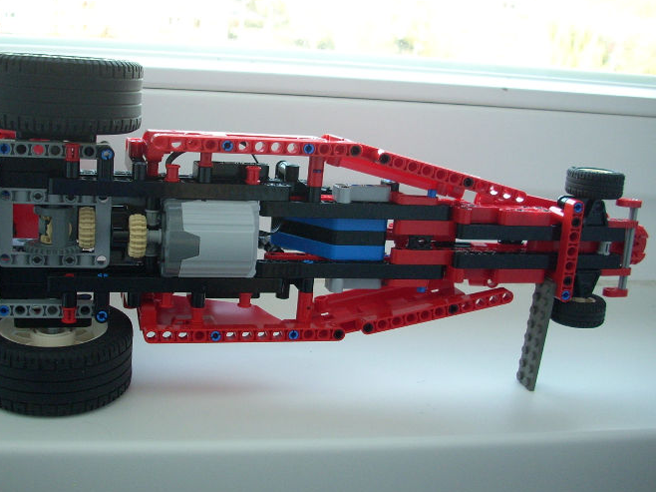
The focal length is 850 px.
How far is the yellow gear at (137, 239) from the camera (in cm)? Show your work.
Opposite edges: (138, 213), (136, 259)
Actual size: about 2.2 cm
Size in the image = sqrt((138 - 136)^2 + (259 - 213)^2) = 46 px
Depth = focal length * actual size / size in the image = 850 * 2.2 / 46 = 40.7 cm
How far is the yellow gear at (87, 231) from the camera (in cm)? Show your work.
Opposite edges: (87, 206), (86, 251)
Actual size: about 2.3 cm
Size in the image = sqrt((87 - 86)^2 + (251 - 206)^2) = 45 px
Depth = focal length * actual size / size in the image = 850 * 2.3 / 45 = 43.4 cm
